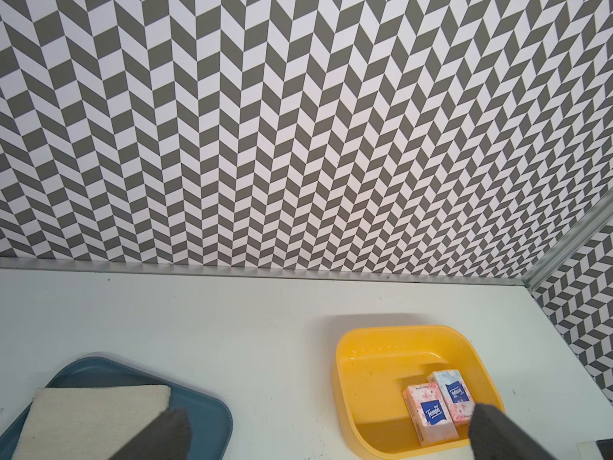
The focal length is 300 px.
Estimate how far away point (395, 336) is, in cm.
48.1
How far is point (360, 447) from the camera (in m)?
0.364
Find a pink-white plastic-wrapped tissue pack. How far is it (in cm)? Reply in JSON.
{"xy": [427, 408], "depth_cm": 43.1}
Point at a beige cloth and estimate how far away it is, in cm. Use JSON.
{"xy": [82, 422], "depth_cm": 33.9}
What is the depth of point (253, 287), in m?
0.539
